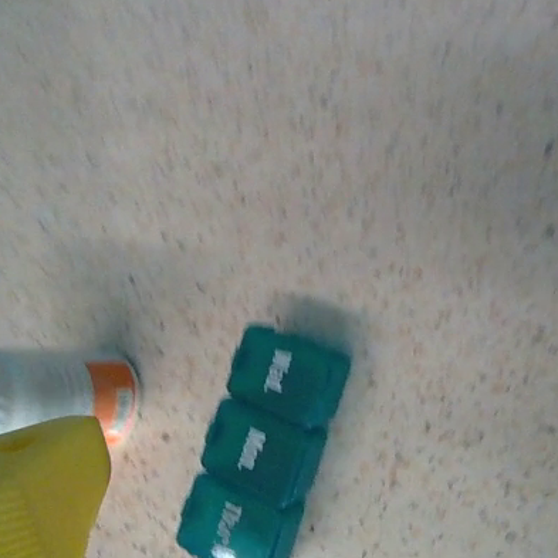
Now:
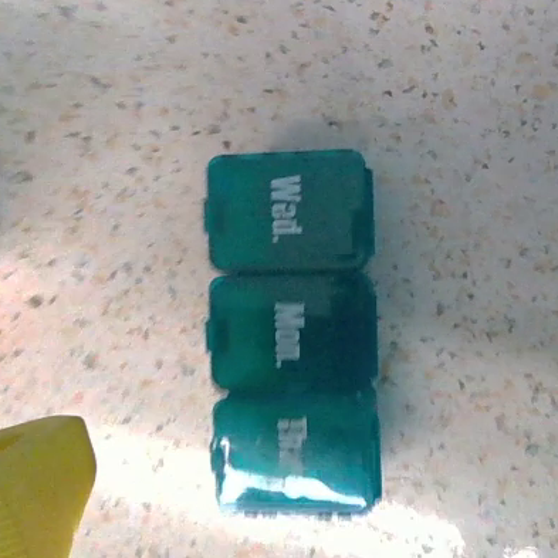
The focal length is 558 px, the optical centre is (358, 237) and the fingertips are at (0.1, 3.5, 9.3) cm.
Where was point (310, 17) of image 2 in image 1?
[323, 230]
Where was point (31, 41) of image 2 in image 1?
[162, 266]
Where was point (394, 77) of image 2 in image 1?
[379, 264]
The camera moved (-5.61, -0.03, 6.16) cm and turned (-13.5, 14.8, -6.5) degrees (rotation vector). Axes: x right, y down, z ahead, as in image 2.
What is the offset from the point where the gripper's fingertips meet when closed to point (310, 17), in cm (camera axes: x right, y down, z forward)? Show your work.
Match in image 1: (323, 230)
Lens distortion: small
Without the rotation = (323, 230) rotated by (13.5, -14.8, 6.5) degrees = (177, 78)
Disparity in x = 177 - 310 = -133 px
Pixels from centre = 177 - 358 = -181 px
Depth = (focal length * move right - pixels from centre * move ahead) / disparity = (558 * (-5.61) - (-181) * 6.16) / (-133) = (-3130.38 - (-1114.96)) / (-133) = -2015.42 / (-133) = 15.2 cm
Right of the camera = (x - centre x) * depth / focal length = (310 - 358) * 15.2 / 558 = -1.3 cm
Down from the camera = (y - centre y) * depth / focal length = (17 - 237) * 15.2 / 558 = -6.0 cm
From the fingertips = (right, down, depth) - fingertips = (-1.3, -6.0, 15.2) - (0.1, 3.5, 9.3) = (-1.4, -9.5, 5.9) cm
Would the fingertips close on that exact spot? no
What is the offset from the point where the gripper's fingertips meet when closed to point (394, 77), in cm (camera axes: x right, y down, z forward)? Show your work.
Match in image 1: (379, 264)
Lens distortion: small
Without the rotation = (379, 264) rotated by (13.5, -14.8, 6.5) degrees = (236, 124)
Disparity in x = 236 - 394 = -158 px
Pixels from centre = 236 - 358 = -122 px
Depth = (focal length * move right - pixels from centre * move ahead) / disparity = (558 * (-5.61) - (-122) * 6.16) / (-158) = (-3130.38 - (-751.52)) / (-158) = -2378.86 / (-158) = 15.1 cm
Right of the camera = (x - centre x) * depth / focal length = (394 - 358) * 15.1 / 558 = 1.0 cm
Down from the camera = (y - centre y) * depth / focal length = (77 - 237) * 15.1 / 558 = -4.3 cm
From the fingertips = (right, down, depth) - fingertips = (1.0, -4.3, 15.1) - (0.1, 3.5, 9.3) = (0.9, -7.8, 5.8) cm
Would the fingertips close on that exact spot? no
